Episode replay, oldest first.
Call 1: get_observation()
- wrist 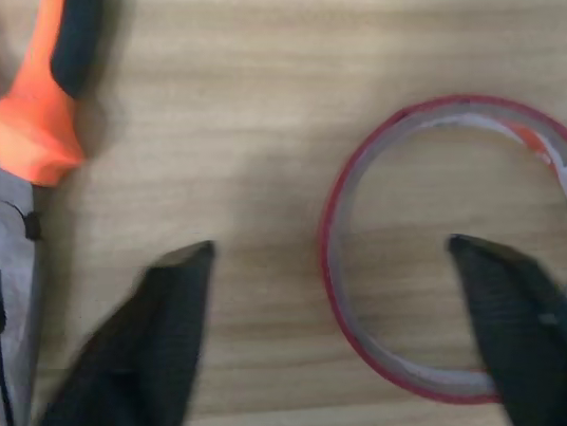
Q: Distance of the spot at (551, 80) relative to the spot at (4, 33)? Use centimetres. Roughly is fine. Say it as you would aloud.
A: Eighteen centimetres
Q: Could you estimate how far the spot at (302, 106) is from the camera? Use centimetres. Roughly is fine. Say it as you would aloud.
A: Fourteen centimetres
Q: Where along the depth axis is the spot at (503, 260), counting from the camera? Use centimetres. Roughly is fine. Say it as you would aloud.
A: Eight centimetres
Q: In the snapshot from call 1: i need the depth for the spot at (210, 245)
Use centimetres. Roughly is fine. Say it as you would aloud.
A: Ten centimetres
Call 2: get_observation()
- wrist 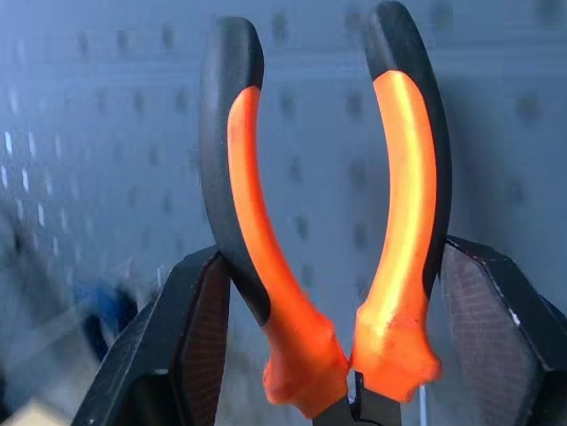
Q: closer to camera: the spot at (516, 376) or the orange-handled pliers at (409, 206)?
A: The spot at (516, 376)
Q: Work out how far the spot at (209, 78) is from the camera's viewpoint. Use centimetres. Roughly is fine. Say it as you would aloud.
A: Nine centimetres
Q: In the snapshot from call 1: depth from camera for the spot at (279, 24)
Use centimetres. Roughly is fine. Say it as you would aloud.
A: Fourteen centimetres
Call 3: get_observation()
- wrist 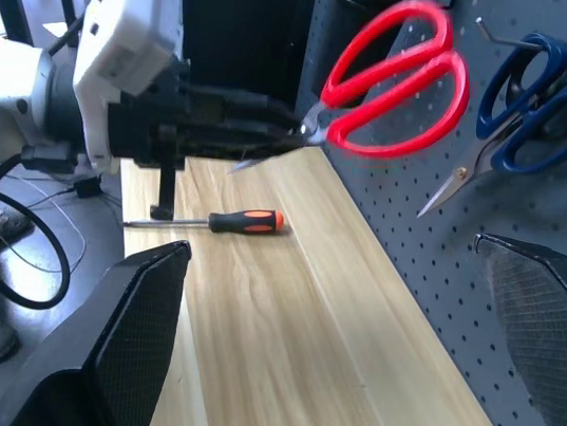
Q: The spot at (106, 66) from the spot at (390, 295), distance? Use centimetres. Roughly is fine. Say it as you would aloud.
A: Thirty-five centimetres
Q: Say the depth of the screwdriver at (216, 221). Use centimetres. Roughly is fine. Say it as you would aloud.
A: Forty-six centimetres
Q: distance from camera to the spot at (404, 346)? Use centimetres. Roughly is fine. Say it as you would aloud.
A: Thirty-nine centimetres
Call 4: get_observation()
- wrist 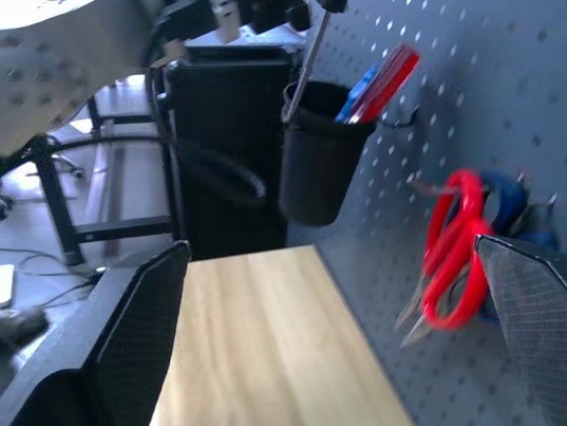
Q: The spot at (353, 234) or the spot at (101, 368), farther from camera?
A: The spot at (353, 234)
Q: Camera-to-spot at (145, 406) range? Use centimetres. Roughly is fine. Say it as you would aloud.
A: Eight centimetres
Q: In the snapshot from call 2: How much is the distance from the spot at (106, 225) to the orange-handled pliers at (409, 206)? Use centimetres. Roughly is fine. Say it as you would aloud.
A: Eighteen centimetres
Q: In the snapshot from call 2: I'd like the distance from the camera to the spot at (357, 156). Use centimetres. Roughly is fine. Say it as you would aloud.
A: Fourteen centimetres
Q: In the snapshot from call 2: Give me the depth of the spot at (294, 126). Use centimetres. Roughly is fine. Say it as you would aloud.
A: Fifteen centimetres
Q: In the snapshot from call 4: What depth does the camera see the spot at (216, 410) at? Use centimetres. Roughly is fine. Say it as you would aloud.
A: Thirty-nine centimetres
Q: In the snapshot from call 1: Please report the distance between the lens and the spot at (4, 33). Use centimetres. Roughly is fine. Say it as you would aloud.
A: Thirteen centimetres
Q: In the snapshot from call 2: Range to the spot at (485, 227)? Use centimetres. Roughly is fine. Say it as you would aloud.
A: Thirteen centimetres
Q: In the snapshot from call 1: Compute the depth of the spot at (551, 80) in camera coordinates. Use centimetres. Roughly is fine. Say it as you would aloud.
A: Fourteen centimetres
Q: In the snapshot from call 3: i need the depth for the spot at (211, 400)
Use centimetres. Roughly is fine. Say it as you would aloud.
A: Thirty-three centimetres
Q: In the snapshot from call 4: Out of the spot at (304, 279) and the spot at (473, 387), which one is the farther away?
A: The spot at (304, 279)
